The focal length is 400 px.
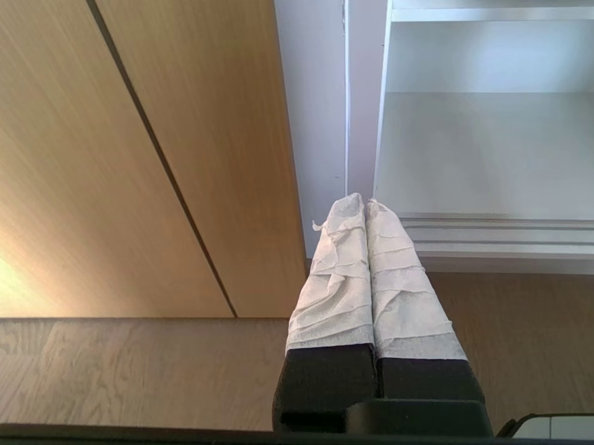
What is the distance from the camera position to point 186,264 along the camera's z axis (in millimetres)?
692

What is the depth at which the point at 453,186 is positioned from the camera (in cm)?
93.4

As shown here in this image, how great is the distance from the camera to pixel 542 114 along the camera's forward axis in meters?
1.057

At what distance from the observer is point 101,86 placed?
437 mm

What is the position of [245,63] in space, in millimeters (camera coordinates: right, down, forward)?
(-50, -160, 409)

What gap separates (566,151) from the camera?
96.7 cm

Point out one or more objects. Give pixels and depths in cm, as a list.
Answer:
- floor (111, 371): 80.5 cm

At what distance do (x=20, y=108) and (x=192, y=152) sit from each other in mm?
188

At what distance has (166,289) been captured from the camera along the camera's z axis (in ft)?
2.491

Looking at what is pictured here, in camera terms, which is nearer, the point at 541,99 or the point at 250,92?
the point at 250,92

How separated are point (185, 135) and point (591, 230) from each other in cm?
85.6

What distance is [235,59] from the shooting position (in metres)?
0.406

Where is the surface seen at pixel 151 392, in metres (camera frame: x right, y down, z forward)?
(-0.273, 0.321, 0.770)

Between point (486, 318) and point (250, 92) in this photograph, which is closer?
point (250, 92)

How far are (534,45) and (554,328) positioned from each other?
73.7cm

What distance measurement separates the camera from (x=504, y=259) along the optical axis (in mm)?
833

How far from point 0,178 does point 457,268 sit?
825mm
